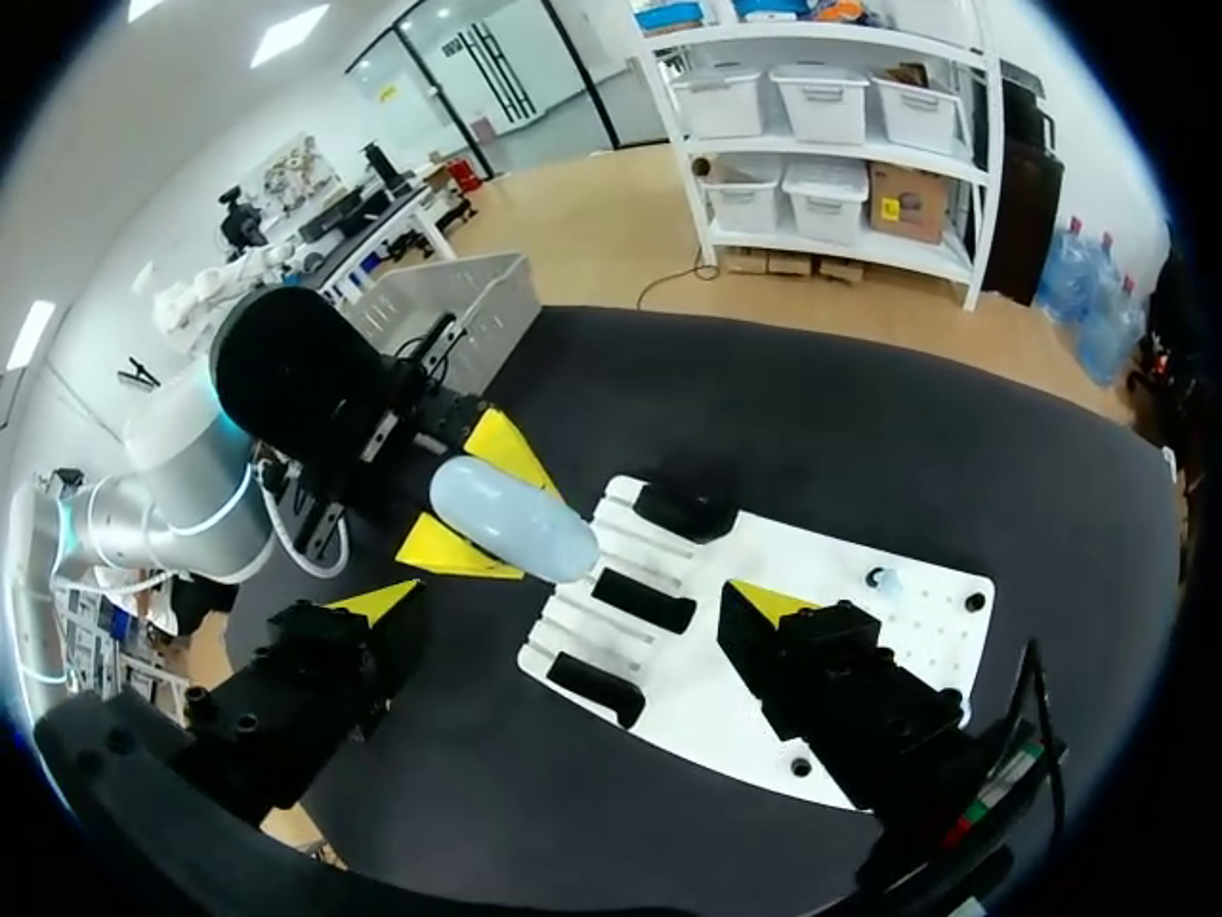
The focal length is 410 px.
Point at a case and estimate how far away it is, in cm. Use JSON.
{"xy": [512, 520], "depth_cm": 10.5}
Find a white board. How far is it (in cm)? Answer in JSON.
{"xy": [692, 698], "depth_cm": 19.7}
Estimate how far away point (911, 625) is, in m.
0.164
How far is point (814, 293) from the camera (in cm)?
127.8
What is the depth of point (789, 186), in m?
1.051
